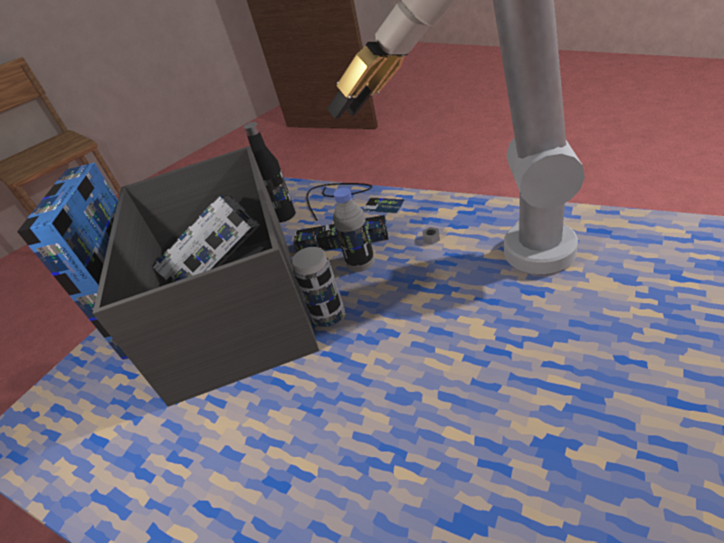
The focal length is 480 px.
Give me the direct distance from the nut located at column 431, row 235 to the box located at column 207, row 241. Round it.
43 centimeters
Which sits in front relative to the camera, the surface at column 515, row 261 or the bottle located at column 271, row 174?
the surface at column 515, row 261
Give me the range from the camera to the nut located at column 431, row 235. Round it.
95 centimeters
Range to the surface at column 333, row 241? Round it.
100 centimeters
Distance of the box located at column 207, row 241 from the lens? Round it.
91 centimeters
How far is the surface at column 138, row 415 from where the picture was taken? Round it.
78 centimeters
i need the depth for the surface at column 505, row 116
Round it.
272 centimeters
